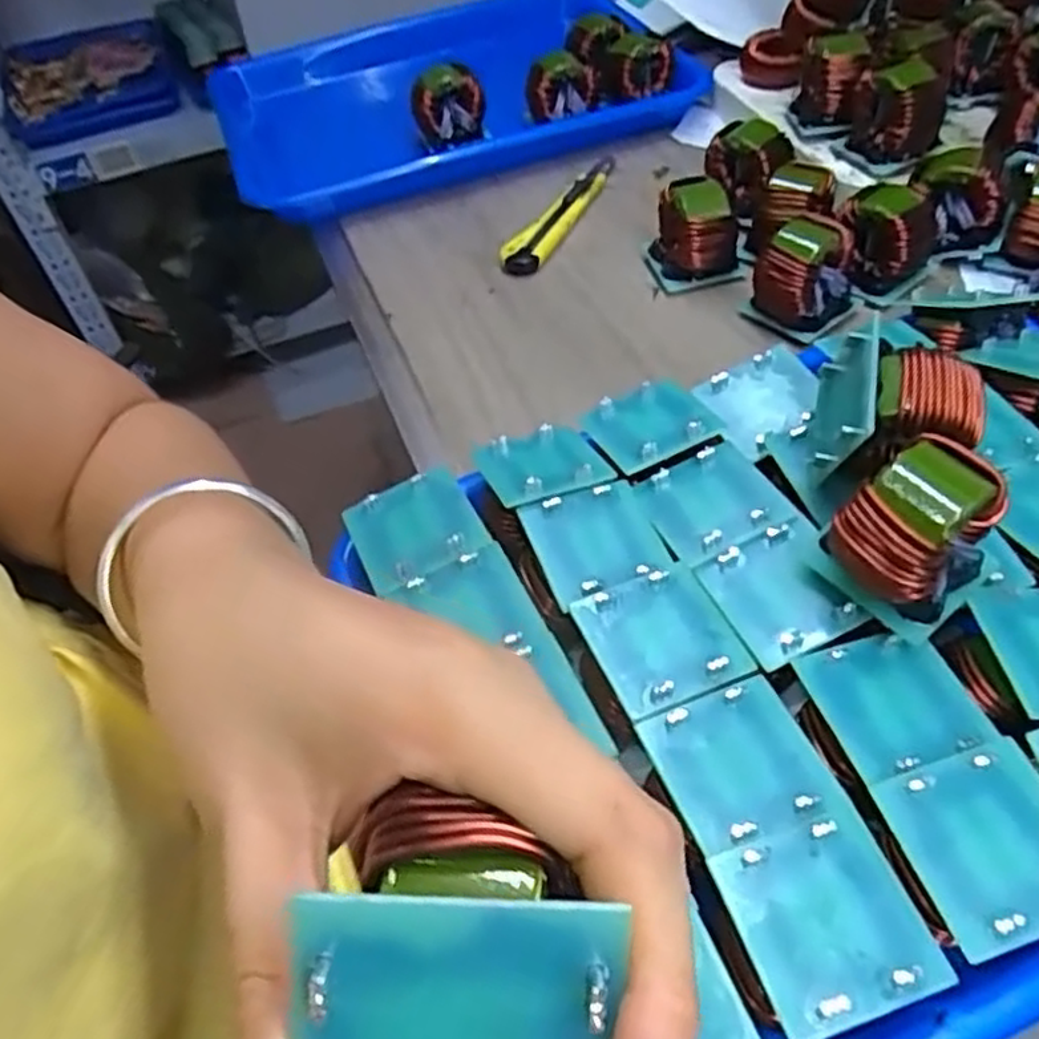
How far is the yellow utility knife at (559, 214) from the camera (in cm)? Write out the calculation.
Edges: (500, 266), (614, 167)
Actual span across the view ≈ 9.5 cm
Apparent span = √((614 - 500)² + (266 - 167)²) = 151 px
Focal length ≈ 860 px
Distance from the camera = focal length · actual span / apparent span = 860 · 9.5 / 151 = 54.1 cm
